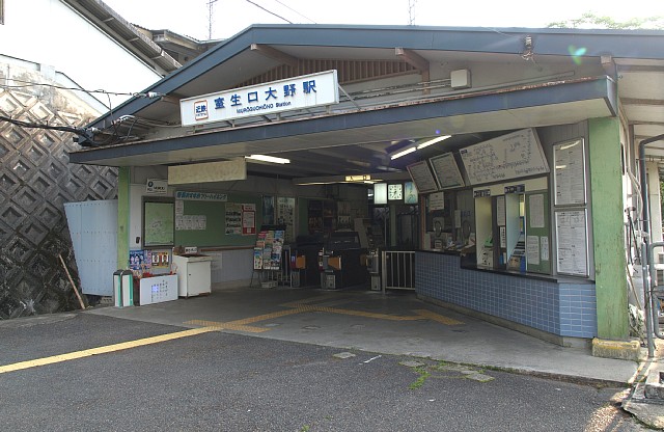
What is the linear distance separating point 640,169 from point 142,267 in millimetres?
11335

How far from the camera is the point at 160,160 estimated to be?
32.5 ft

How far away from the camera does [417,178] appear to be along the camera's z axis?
1059cm

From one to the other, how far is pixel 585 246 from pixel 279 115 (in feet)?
15.8

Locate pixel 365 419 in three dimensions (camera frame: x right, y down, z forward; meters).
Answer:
(0.30, 1.79, 4.12)

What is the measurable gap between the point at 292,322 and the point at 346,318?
1022 mm

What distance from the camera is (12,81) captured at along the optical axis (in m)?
13.0

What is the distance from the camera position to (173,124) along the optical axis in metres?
10.3

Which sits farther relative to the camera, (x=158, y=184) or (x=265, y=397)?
(x=158, y=184)

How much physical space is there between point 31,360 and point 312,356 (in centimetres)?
377

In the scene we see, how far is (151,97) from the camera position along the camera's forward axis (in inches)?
358

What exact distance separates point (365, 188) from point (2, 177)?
37.0 feet

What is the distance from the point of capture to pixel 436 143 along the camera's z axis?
8.68m

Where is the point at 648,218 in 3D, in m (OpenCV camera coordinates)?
(7.69, 0.06, 11.33)

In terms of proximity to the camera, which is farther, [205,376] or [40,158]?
[40,158]

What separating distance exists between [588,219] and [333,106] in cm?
423

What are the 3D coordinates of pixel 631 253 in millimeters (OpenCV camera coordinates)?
(4578, 579, 7141)

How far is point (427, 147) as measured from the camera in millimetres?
9133

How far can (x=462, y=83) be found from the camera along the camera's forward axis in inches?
265

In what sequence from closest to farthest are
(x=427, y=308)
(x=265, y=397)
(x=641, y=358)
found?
(x=265, y=397), (x=641, y=358), (x=427, y=308)

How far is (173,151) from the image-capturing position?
8633mm

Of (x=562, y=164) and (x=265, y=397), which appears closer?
(x=265, y=397)

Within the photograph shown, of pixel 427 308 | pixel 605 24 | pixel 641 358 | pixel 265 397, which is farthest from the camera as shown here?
pixel 605 24
